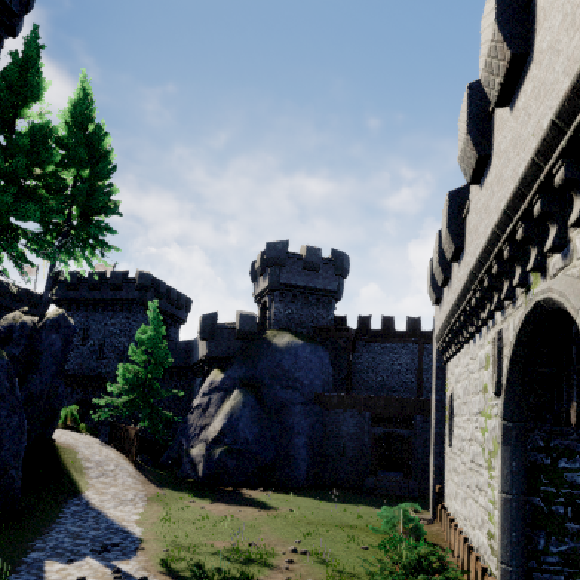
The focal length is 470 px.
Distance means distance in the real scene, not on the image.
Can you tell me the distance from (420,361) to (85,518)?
2686cm

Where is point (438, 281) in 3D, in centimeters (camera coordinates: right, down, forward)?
(570, -19, 1865)

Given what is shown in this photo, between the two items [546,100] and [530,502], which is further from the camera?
[530,502]

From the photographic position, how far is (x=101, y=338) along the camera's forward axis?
1868 inches

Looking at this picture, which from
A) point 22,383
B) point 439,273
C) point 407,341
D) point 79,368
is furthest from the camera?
point 79,368

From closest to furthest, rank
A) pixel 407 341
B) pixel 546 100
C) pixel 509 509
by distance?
pixel 546 100
pixel 509 509
pixel 407 341

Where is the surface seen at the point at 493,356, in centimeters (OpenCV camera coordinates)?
(481, 166, 1124)

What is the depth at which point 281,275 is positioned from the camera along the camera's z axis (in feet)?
120

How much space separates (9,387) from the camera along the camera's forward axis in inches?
637

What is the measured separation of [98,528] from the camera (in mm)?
15570

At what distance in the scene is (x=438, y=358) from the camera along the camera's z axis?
22188 millimetres

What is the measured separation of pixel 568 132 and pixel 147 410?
30057 mm

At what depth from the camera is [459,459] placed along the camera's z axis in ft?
54.3

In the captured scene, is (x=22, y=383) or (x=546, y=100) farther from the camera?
(x=22, y=383)

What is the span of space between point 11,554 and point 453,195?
16692 millimetres

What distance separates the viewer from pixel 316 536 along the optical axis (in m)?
16.7

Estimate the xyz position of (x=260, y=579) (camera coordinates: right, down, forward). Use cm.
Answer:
(-79, 778, 1176)

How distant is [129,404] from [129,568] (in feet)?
68.5

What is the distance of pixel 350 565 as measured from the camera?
1344 cm

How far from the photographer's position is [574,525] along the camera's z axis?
29.0 feet

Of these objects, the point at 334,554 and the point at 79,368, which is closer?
the point at 334,554

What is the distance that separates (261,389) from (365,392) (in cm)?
992

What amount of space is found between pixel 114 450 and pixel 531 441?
80.4 feet
